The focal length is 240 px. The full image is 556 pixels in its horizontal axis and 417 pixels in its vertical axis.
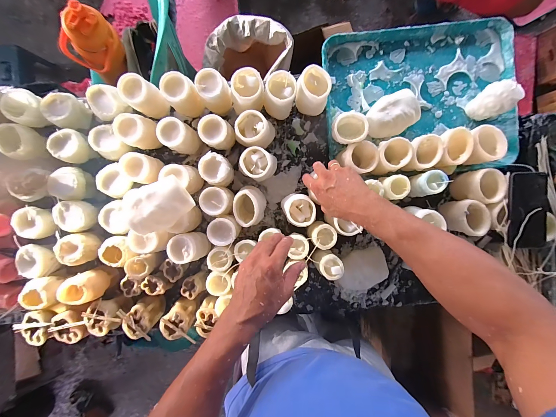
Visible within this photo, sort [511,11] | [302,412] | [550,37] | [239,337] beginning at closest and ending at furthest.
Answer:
1. [302,412]
2. [239,337]
3. [511,11]
4. [550,37]

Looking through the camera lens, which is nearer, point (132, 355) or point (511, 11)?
point (511, 11)

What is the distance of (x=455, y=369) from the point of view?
2.373ft

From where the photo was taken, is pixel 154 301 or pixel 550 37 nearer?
pixel 154 301

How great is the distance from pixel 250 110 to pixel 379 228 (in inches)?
12.92

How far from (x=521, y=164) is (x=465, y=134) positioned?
0.170m

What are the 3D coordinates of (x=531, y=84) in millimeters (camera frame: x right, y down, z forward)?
(1245, -609, 1175)

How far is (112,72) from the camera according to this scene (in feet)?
2.402

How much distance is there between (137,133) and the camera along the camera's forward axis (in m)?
0.485

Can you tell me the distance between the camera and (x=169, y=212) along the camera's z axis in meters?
0.438

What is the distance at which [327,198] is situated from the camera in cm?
42.4

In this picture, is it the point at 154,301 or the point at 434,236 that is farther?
the point at 154,301

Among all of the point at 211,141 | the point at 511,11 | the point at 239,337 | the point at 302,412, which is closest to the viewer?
the point at 302,412

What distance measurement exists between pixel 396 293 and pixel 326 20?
1326mm

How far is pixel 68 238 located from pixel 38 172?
0.158 metres

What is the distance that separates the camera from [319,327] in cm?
79.7

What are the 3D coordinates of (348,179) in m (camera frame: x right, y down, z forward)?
(0.123, -0.050, 0.416)

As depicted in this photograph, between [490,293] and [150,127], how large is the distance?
62.6 cm

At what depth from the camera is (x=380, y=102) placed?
53.6cm

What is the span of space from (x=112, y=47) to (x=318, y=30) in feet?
2.643

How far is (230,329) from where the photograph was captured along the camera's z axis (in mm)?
323

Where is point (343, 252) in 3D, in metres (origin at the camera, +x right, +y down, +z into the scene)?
(0.160, 0.108, 0.587)

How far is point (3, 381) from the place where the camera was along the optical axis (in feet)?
3.487
